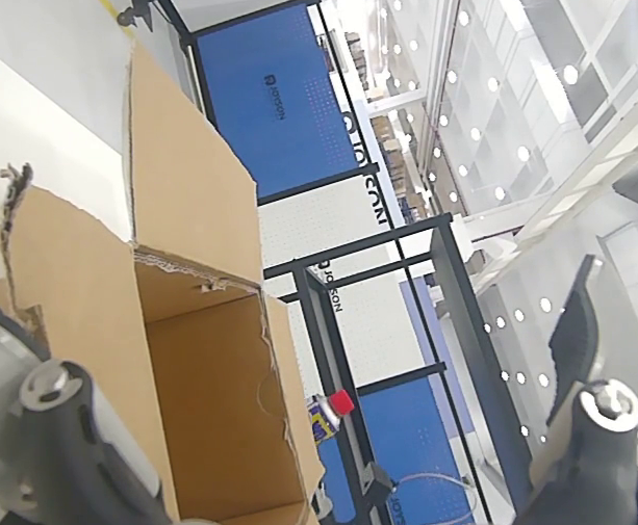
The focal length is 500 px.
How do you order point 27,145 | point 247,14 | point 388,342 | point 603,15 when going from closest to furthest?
point 27,145
point 388,342
point 247,14
point 603,15

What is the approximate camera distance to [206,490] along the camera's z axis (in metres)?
0.525

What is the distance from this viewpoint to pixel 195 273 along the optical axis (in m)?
0.364

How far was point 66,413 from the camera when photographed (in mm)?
78

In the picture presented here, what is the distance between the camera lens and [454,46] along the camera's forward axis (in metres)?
5.379

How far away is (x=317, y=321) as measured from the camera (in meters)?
1.089

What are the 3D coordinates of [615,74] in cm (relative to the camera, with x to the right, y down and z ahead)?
(294.2, -186.5, 465.9)

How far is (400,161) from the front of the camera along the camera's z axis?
5.334 metres

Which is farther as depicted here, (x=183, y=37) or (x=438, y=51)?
(x=438, y=51)

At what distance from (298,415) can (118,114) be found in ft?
6.964

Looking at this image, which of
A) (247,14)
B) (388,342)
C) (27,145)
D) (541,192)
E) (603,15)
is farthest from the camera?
(541,192)

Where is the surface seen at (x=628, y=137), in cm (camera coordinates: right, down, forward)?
(305.6, -123.0, 467.5)

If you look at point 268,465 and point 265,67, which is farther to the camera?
point 265,67

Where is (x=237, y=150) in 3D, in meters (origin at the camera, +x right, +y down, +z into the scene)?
(-0.559, -0.774, 3.432)

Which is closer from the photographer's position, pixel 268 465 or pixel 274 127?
pixel 268 465

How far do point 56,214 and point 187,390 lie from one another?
1.351 feet

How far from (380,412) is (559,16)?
14.363 ft

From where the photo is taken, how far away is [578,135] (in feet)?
16.982

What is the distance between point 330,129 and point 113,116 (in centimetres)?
152.1

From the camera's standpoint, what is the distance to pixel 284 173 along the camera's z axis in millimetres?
3342

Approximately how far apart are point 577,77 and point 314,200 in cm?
360.5

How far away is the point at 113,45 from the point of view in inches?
95.72

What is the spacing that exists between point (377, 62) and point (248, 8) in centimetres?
203.3
